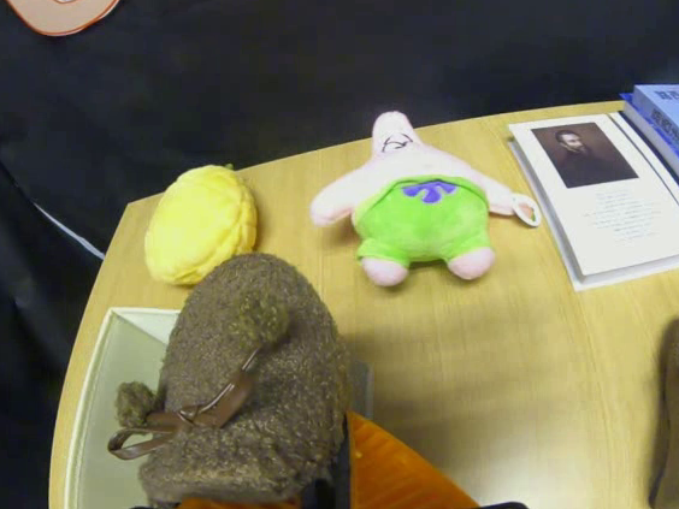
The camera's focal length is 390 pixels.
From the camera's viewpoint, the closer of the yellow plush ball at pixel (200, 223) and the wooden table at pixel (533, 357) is the wooden table.
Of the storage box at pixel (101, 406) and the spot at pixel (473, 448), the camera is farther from the spot at pixel (473, 448).
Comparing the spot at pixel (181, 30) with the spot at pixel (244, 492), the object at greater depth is the spot at pixel (181, 30).
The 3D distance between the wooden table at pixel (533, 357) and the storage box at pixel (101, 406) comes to 397 mm.
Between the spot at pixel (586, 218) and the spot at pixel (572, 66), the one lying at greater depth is the spot at pixel (572, 66).
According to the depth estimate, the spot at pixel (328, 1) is 479 mm from the camera.
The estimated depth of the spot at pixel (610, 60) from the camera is 503 mm.
